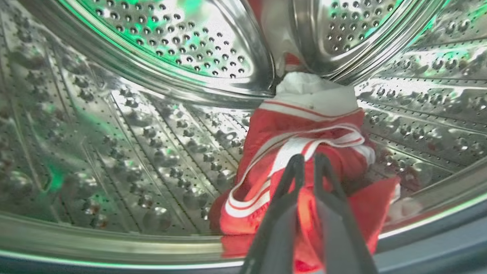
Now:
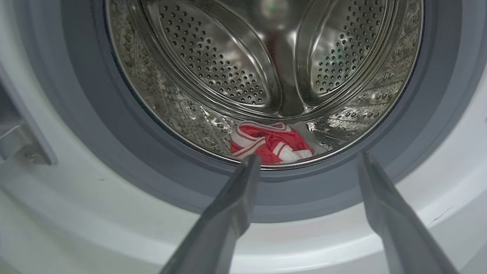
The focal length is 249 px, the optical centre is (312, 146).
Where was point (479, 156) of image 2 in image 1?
out of view
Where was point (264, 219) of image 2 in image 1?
out of view
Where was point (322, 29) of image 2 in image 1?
out of view
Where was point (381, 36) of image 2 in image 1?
out of view
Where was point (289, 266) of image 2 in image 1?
out of view
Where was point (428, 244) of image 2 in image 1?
on the gripper
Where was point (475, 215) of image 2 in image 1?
out of view
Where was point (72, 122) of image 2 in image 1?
out of view
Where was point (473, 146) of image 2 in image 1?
out of view
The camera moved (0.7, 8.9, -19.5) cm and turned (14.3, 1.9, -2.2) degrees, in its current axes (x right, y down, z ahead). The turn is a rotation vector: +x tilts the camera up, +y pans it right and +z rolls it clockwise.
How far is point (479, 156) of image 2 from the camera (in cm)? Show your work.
Same point in image 1: out of view, so can't triangulate
Estimated depth ≈ 26.0 cm
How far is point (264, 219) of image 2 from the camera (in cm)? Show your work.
Same point in image 1: out of view, so can't triangulate
Estimated depth ≈ 28.6 cm
